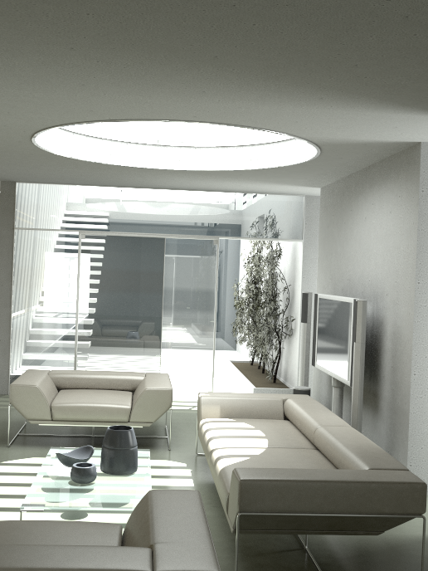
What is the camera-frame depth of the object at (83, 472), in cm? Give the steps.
Edges: (70, 473), (96, 473)
Real size across the line of sight ≈ 17.5 cm
Size in the image = 96 - 70 = 26 px
Focal length ≈ 740 px
Distance from the camera = focal length × real size / size in the image = 740 × 17.5 / 26 = 498.1 cm
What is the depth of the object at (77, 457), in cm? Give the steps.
Edges: (57, 458), (93, 449)
Real size across the line of sight ≈ 27.2 cm
Size in the image = √((93 - 57)² + (458 - 449)²) = 37 px
Distance from the camera = focal length × real size / size in the image = 740 × 27.2 / 37 = 544.0 cm
